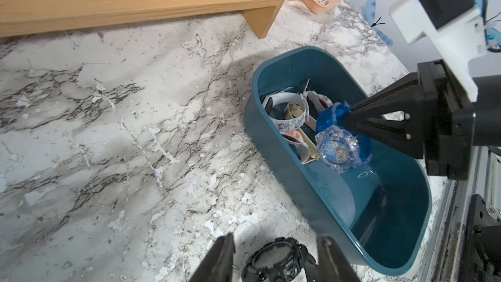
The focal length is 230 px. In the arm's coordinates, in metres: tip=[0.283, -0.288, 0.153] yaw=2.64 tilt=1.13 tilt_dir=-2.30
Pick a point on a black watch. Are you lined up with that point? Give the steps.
Black watch: at (274, 266)
Spot straight below the gripper: (205, 266)
Offset right in the picture ≈ 0.045 m
Offset up in the picture ≈ -0.001 m
Picture right, in the arm's axes = (cos(yaw), sin(yaw)) = (cos(2.64), sin(2.64)) = (-0.877, 0.481)
Picture up, in the arm's axes = (-sin(yaw), cos(yaw)) = (-0.481, -0.877)
Move = offset right * picture right + offset up * picture up = 0.045 * (-0.877, 0.481) + (-0.001) * (-0.481, -0.877) = (-0.039, 0.023) m
Goal = tip + move = (0.283, -0.288) + (-0.039, 0.023) = (0.244, -0.265) m
Distance to move = sqrt((-0.039)^2 + 0.023^2) = 0.045 m
Lined up (within 0.02 m)? 0.045 >= 0.02, so no
